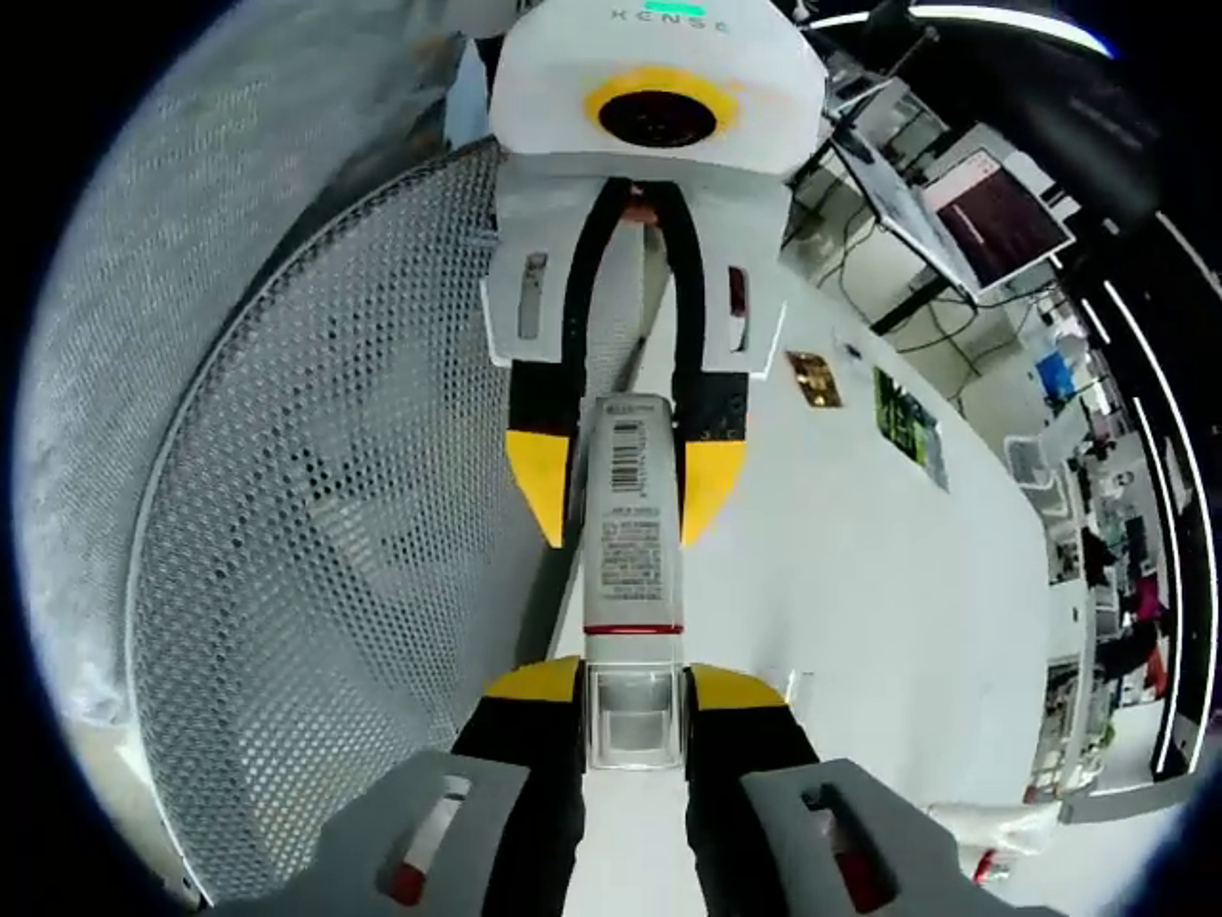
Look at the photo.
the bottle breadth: 0.027 m.
